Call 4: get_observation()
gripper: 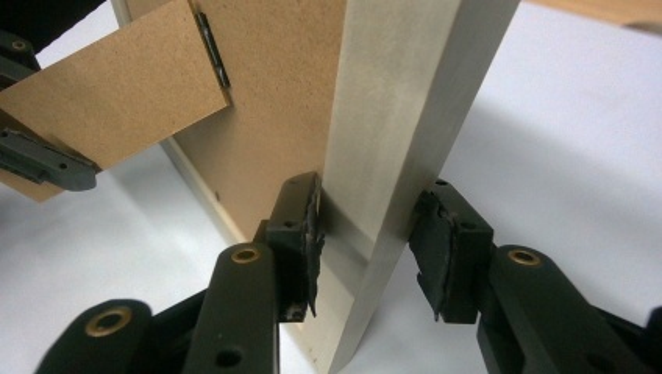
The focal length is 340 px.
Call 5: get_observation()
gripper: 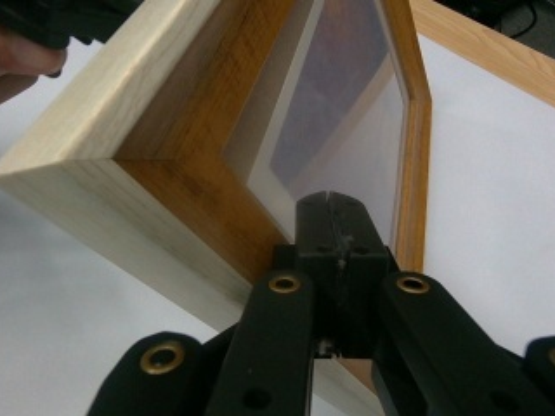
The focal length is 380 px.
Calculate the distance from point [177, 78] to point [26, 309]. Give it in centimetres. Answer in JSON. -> {"estimate_cm": 23.6}
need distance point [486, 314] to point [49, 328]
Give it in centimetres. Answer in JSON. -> {"estimate_cm": 26.1}
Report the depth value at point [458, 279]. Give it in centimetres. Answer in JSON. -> {"estimate_cm": 23.0}
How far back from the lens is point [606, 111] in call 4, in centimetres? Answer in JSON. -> {"estimate_cm": 20.6}
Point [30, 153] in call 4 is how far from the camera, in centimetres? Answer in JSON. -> {"estimate_cm": 16.0}
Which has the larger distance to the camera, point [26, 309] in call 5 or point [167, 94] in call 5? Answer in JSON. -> {"estimate": "point [26, 309] in call 5"}
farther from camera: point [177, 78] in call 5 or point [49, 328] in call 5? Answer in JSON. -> {"estimate": "point [49, 328] in call 5"}
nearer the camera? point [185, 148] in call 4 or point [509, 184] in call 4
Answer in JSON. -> {"estimate": "point [509, 184] in call 4"}
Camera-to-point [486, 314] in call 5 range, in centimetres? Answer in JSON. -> {"estimate_cm": 21.7}
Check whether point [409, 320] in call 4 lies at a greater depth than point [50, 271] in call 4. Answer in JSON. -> {"estimate": false}
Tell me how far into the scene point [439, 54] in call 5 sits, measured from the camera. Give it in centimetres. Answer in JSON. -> {"estimate_cm": 36.5}
